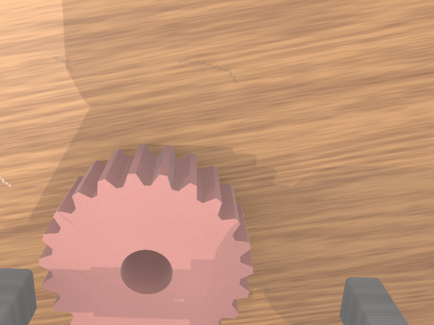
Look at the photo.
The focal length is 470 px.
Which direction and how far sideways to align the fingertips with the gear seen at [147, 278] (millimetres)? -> left: 12 millimetres
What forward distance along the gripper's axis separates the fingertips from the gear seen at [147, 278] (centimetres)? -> 0.7 centimetres
